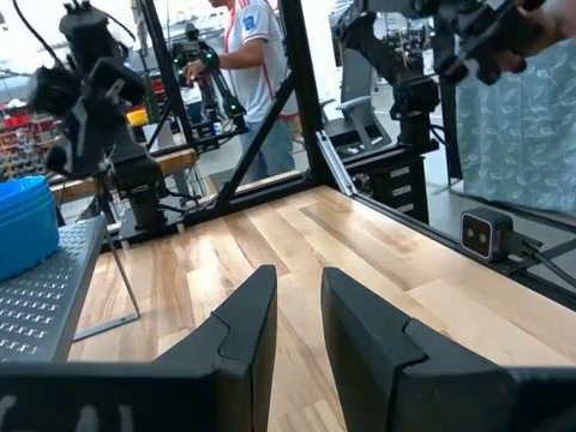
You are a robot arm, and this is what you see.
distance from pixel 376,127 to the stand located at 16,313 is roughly 310 centimeters
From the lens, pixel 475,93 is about 269 centimeters away.
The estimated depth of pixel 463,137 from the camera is 294 centimeters.
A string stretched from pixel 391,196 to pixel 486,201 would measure 240 centimeters.
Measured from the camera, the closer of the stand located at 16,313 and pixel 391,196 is the stand located at 16,313.
